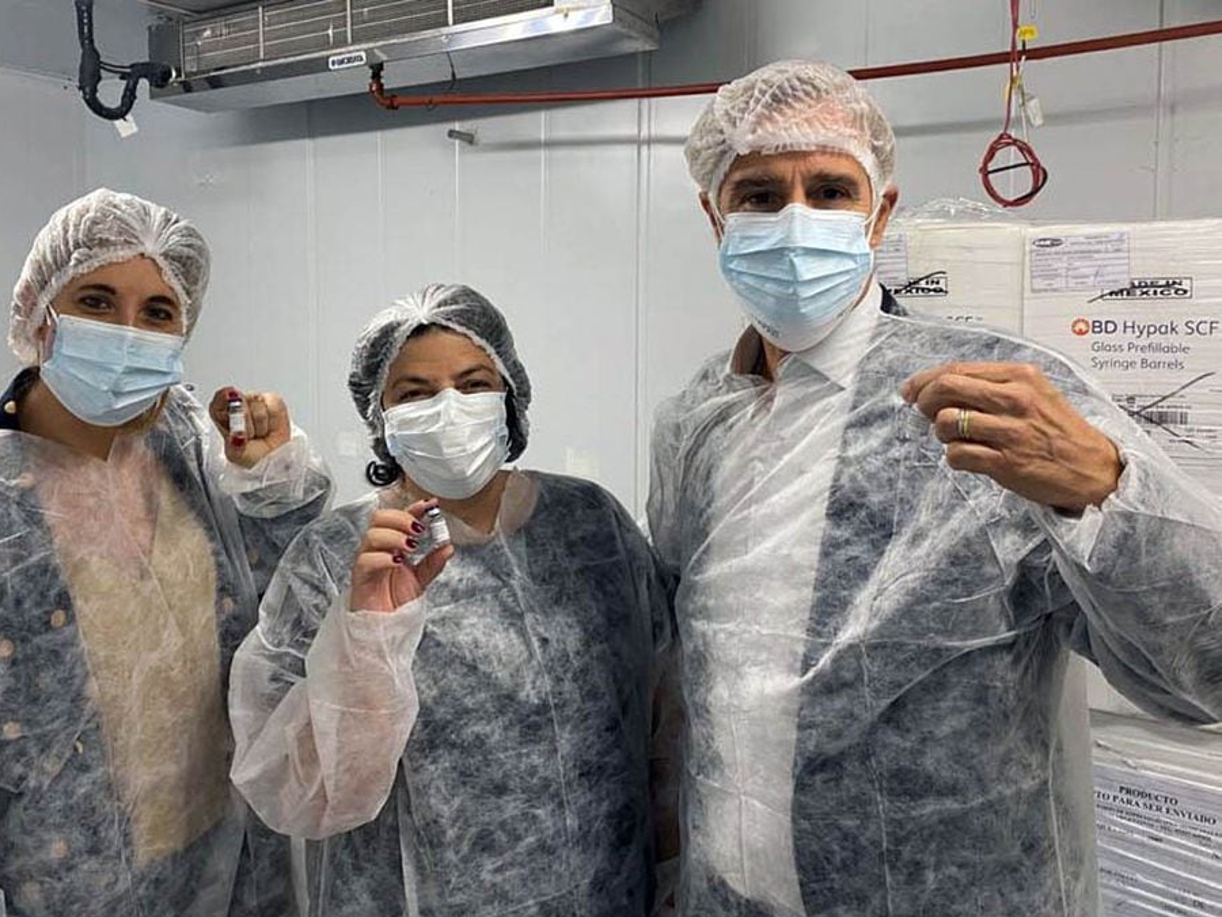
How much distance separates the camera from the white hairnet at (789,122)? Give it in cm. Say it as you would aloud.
one hundred forty-six centimetres

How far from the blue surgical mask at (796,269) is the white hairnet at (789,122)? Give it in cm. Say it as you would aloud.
fourteen centimetres

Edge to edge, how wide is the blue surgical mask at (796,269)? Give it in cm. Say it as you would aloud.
fifteen centimetres

